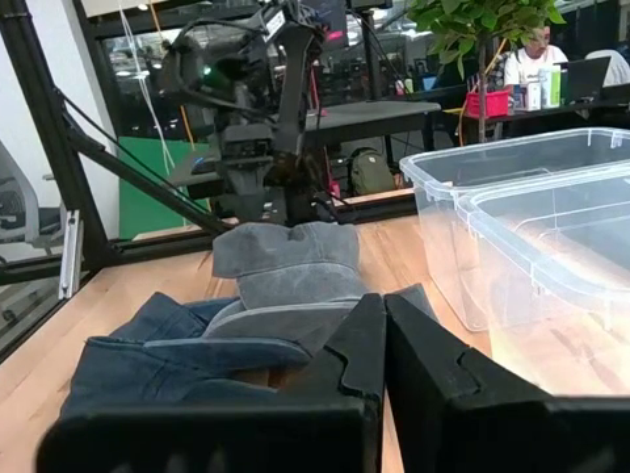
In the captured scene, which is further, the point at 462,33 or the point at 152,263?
the point at 152,263

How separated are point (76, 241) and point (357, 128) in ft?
2.557

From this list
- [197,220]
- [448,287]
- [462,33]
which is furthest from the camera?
[197,220]

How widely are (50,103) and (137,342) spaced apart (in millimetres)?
505

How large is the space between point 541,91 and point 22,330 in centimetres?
258.9

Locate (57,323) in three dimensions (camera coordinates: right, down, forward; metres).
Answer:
(-0.343, 0.117, 0.597)

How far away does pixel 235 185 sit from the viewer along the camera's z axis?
1.730ft

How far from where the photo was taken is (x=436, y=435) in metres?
0.063

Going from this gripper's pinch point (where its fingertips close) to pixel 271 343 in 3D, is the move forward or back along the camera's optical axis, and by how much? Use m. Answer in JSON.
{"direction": "forward", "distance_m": 0.233}

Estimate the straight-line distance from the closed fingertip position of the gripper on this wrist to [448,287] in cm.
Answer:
37.0

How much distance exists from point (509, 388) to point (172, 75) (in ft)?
1.737

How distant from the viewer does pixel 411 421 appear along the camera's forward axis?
77 millimetres

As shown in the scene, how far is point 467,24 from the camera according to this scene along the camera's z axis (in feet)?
1.886

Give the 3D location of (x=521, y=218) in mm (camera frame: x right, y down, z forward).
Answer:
(187, -16, 370)

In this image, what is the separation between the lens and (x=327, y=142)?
122.6 centimetres

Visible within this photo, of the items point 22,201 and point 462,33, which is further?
point 22,201

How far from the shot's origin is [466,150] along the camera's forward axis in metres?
0.499

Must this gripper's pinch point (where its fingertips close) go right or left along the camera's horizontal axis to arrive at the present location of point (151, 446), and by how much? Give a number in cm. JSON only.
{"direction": "left", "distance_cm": 3.3}

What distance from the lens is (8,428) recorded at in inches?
15.91

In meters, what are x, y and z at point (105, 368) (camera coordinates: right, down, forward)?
(-0.152, 0.097, 0.323)

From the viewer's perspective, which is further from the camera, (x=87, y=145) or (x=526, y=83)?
(x=526, y=83)

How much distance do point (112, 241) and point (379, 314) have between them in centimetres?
81.3

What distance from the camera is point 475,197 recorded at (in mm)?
355

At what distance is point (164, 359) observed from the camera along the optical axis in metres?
0.334

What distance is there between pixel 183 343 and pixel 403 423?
283 mm

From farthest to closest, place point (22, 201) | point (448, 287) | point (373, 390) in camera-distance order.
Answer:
1. point (22, 201)
2. point (448, 287)
3. point (373, 390)

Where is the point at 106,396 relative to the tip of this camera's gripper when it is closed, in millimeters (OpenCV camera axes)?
(-171, 98, 215)
